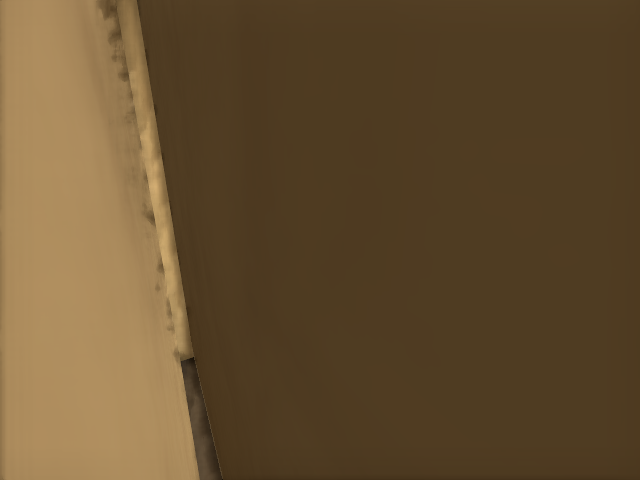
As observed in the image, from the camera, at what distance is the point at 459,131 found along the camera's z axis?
0.08m

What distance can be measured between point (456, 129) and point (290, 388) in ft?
0.83

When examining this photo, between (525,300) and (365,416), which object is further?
(365,416)

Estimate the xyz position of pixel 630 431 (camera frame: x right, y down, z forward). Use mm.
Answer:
(68, 42, 61)

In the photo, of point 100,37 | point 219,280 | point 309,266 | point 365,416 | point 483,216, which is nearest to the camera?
point 483,216

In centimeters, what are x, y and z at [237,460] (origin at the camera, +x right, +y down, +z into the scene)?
(-21.3, 56.8, 71.3)

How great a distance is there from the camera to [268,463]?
391 mm

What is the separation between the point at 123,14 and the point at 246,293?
78.47 inches

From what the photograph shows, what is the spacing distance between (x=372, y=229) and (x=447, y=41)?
0.07m

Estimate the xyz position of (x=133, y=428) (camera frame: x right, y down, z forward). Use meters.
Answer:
(-0.065, 0.065, 0.096)

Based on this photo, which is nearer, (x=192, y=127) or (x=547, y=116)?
(x=547, y=116)

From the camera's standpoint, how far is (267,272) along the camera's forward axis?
263 mm

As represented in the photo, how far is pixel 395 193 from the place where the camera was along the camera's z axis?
0.11 meters

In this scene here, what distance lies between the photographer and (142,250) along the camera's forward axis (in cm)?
28.0

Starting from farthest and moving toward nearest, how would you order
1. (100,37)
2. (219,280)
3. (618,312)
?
(219,280), (100,37), (618,312)

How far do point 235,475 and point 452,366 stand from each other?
3.319ft

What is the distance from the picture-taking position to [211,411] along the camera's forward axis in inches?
52.94

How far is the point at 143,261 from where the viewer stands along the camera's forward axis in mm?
269

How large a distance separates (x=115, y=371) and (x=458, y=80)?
13.5 cm

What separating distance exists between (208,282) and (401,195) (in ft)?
2.13

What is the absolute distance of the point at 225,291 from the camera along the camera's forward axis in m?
0.48

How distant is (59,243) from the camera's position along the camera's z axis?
2.26 inches

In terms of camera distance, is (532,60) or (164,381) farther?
(164,381)
